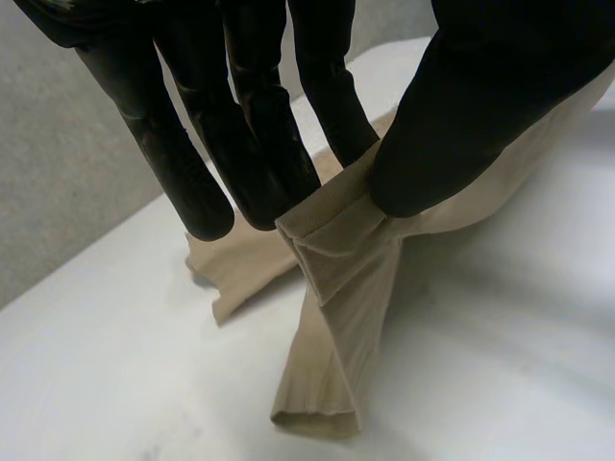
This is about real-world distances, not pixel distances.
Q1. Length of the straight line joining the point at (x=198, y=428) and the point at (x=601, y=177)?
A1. 44.5 cm

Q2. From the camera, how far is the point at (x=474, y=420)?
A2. 25.0 cm

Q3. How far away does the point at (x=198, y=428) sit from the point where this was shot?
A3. 32.2 cm

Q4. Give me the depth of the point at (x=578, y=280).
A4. 29.5 cm

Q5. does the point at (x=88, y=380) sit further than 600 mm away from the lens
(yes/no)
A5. no

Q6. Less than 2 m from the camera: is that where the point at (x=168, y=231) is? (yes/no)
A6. yes

